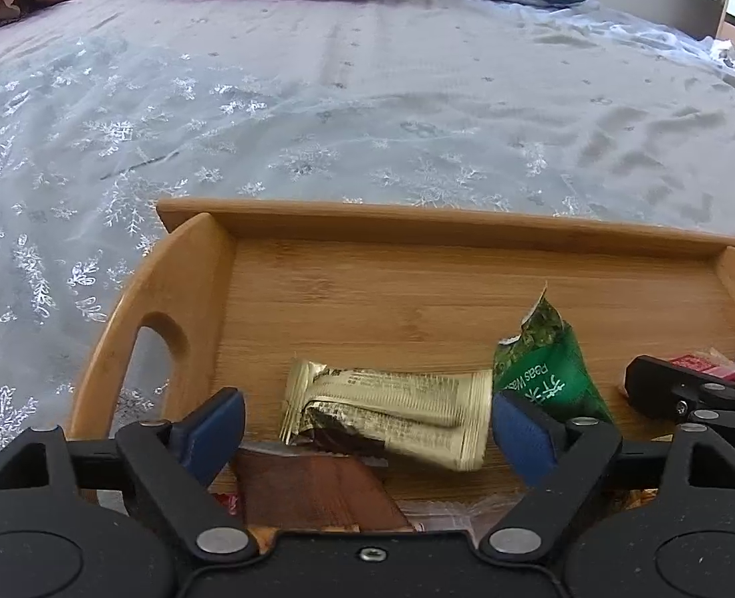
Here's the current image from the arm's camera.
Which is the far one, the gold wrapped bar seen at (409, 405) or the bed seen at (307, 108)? The bed.
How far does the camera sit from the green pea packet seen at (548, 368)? About 161 mm.
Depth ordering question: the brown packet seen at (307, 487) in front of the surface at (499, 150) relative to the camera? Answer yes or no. Yes.
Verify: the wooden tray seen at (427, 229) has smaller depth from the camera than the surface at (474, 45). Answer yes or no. Yes.
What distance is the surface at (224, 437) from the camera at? About 123 mm.
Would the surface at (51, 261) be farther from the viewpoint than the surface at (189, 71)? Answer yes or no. No.
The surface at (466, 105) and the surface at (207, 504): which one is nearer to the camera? The surface at (207, 504).
